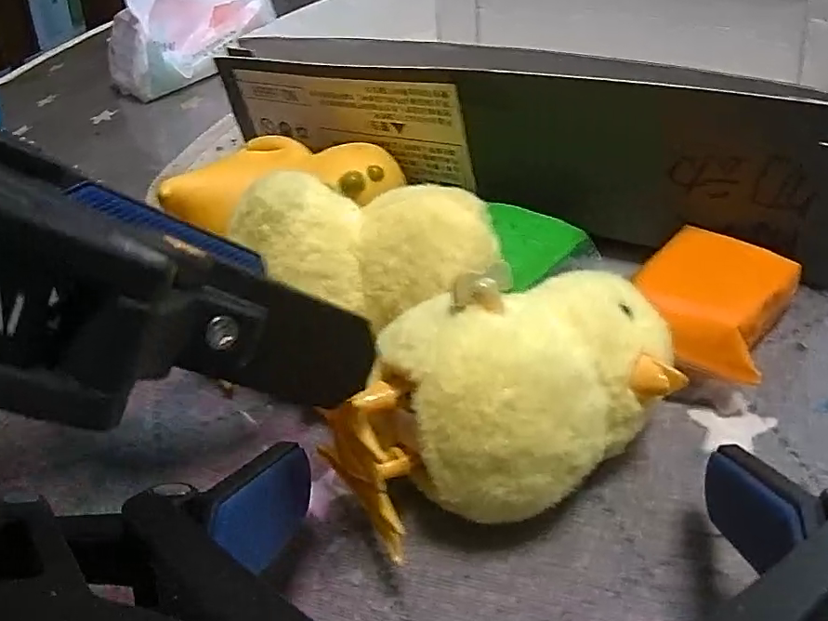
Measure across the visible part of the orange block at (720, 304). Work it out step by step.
Real size ~ 4.5 cm
Endpoints: (638, 272), (772, 325)
Apparent size = sqrt((772 - 638)**2 + (325 - 272)**2) = 144 px
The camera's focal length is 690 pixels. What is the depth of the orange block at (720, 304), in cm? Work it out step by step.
Distance from the camera = focal length * real size / apparent size = 690 * 4.5 / 144 = 21.6 cm
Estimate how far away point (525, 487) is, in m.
0.146
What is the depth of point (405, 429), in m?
0.158
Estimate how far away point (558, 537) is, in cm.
16.4
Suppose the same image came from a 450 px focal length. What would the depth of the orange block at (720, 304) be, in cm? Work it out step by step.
Distance from the camera = focal length * real size / apparent size = 450 * 4.5 / 144 = 14.1 cm
